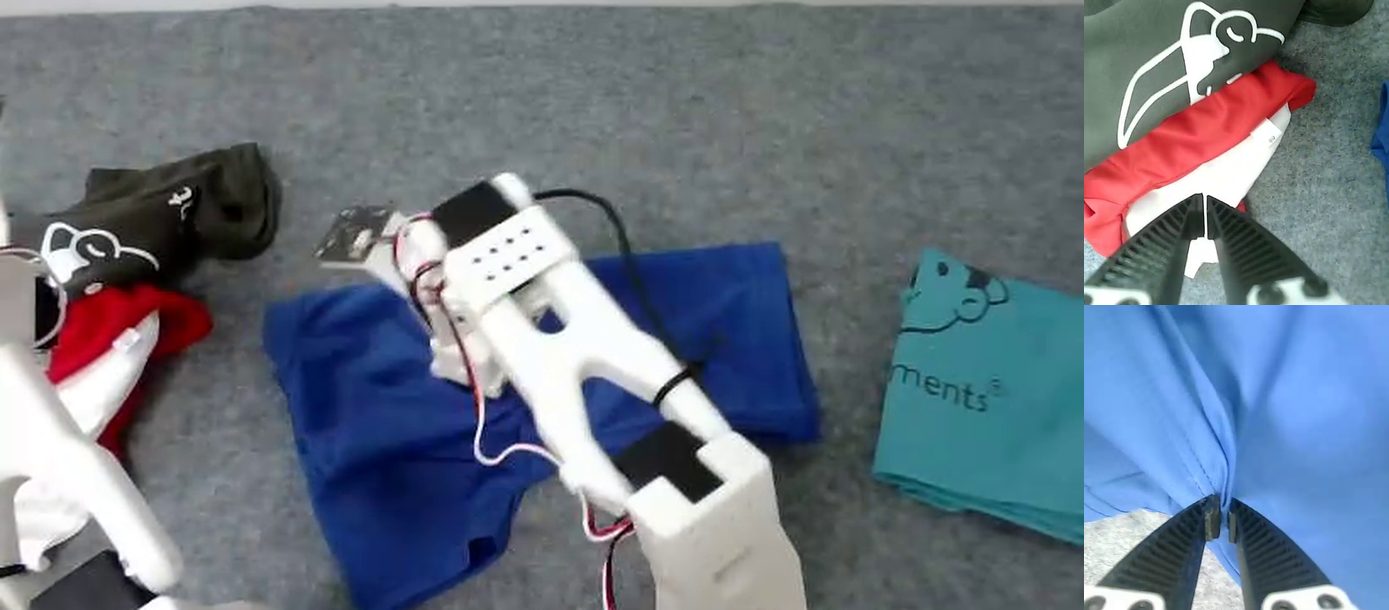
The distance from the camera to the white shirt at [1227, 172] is 7.8 inches.
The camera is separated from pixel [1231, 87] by 7.1 inches.
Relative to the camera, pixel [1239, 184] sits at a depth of 7.8 inches.
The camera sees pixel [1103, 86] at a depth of 6.7 inches.
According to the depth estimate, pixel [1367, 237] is 9.3 inches from the camera.
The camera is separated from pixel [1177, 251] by 3.7 inches.
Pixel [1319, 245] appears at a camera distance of 9.5 inches.
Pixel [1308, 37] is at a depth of 8.9 inches.
